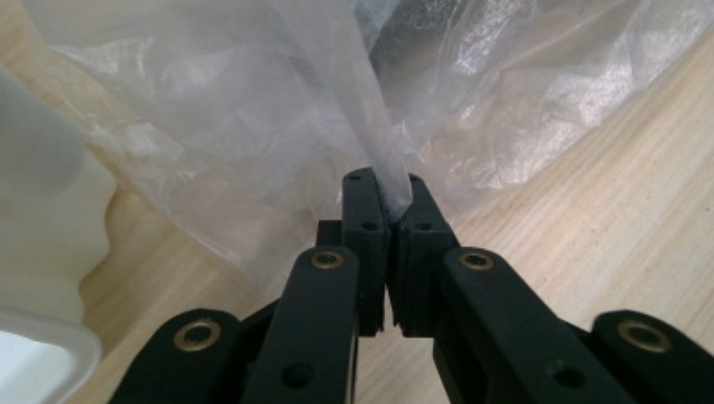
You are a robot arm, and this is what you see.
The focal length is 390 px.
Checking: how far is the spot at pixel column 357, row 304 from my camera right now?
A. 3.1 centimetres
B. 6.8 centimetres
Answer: B
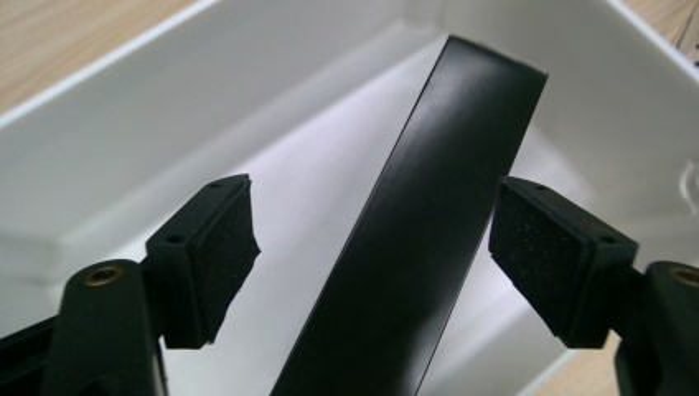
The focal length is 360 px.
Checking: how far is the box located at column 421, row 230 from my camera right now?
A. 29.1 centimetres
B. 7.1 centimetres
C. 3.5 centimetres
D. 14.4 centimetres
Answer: D
